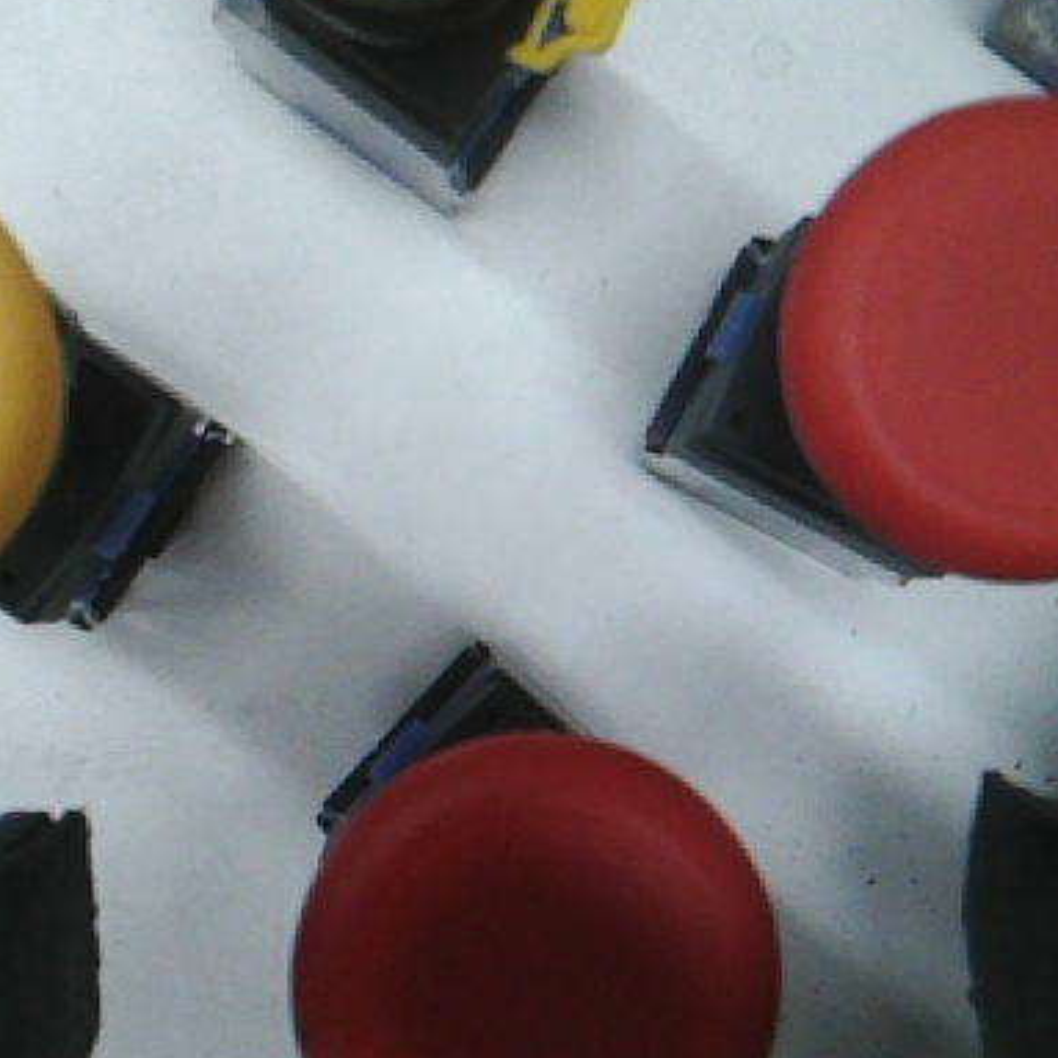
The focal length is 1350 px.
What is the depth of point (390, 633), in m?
0.177
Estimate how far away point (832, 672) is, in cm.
18.1
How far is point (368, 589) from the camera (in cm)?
17.7
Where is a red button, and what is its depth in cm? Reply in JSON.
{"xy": [1020, 313], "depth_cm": 10.5}
